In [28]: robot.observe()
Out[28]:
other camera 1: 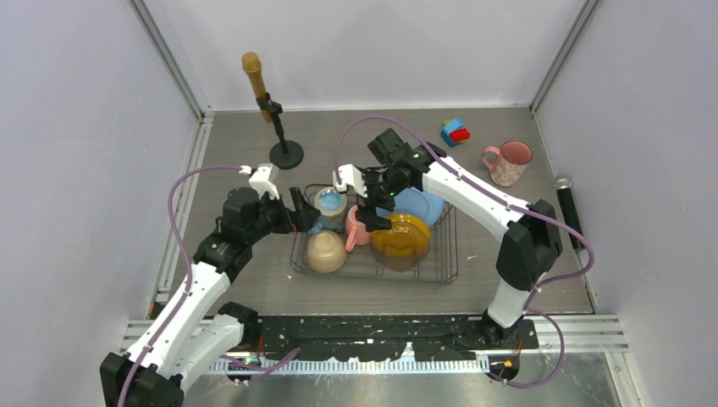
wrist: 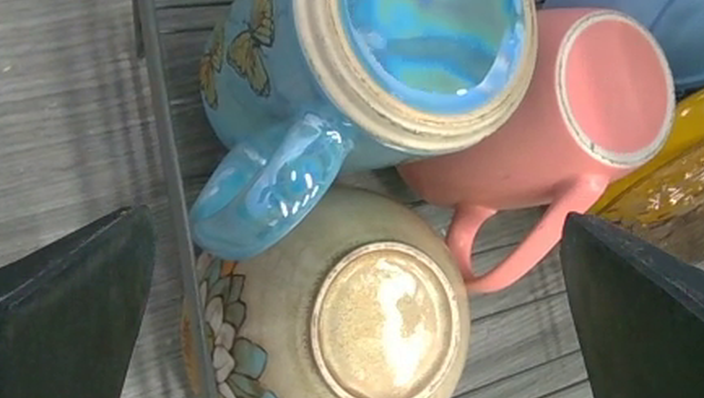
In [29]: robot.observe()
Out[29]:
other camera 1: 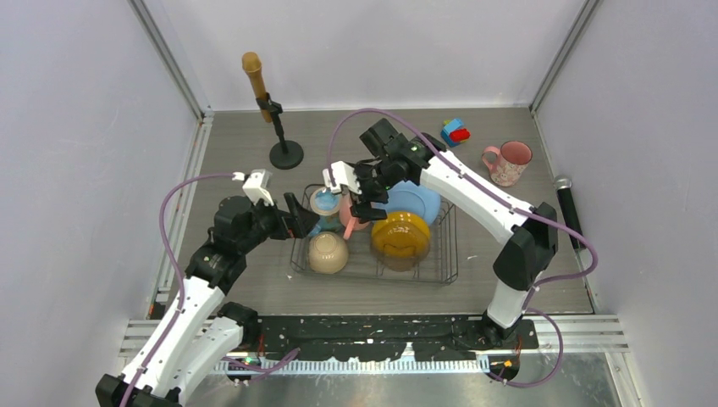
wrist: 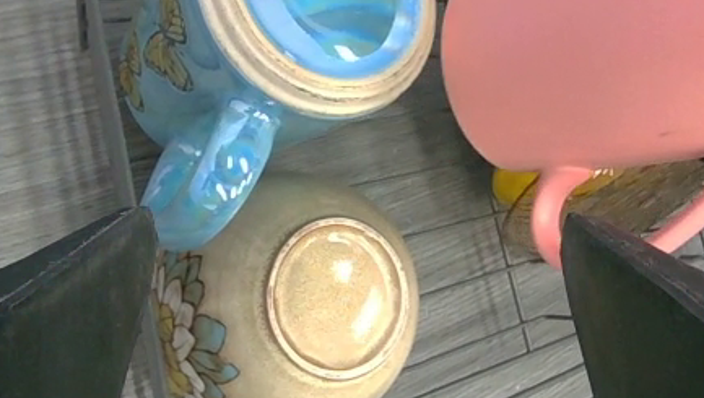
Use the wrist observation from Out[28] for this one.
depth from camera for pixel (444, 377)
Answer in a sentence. The z-distance from the camera to pixel (444, 377) is 25.6 centimeters.
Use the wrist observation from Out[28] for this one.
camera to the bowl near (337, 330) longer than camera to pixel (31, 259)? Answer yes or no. Yes
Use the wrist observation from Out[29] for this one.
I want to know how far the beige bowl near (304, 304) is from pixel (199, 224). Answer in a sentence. The distance separating the beige bowl near (304, 304) and pixel (199, 224) is roughly 5.4 centimeters.
